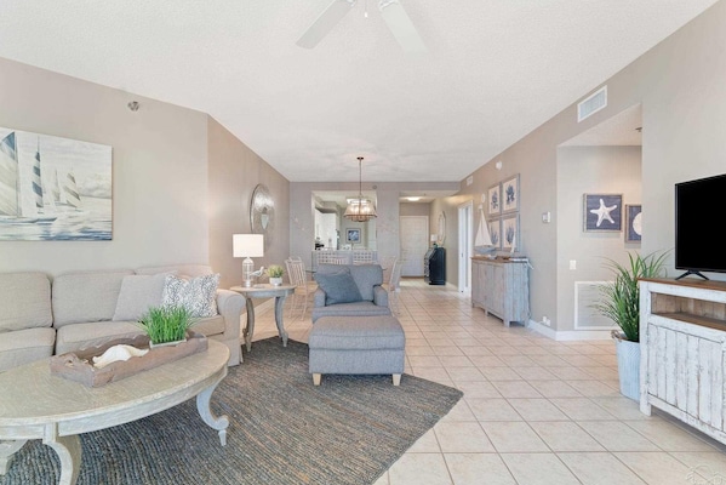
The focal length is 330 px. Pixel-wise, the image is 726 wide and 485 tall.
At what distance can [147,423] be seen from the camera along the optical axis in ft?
7.03

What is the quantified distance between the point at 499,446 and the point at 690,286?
1.47 m

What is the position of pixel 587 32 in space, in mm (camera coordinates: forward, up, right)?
(2397, 1522, 1623)

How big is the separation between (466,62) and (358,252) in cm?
519

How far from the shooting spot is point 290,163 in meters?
6.27

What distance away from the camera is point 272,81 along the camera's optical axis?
3.12m

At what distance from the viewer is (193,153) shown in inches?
153

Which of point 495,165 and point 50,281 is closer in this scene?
point 50,281

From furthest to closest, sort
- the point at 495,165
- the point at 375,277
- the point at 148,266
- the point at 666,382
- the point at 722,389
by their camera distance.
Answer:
the point at 495,165
the point at 375,277
the point at 148,266
the point at 666,382
the point at 722,389

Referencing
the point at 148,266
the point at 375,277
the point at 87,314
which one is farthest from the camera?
the point at 375,277

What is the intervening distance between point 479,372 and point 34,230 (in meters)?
4.14

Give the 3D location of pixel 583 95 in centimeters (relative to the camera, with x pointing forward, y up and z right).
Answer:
(339, 151, 226)

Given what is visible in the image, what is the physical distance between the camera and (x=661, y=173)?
2.49 metres

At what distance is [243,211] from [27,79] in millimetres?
2532

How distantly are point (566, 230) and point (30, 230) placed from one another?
213 inches

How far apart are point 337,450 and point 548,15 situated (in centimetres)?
305

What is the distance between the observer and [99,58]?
2792 mm

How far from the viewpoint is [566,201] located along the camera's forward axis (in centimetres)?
392

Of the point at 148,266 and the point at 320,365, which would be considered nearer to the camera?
the point at 320,365

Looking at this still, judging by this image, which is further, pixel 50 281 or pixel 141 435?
pixel 50 281

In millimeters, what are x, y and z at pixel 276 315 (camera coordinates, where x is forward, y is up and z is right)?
(3872, -858, -1008)

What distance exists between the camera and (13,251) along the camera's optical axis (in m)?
2.83

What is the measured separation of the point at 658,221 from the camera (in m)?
2.52
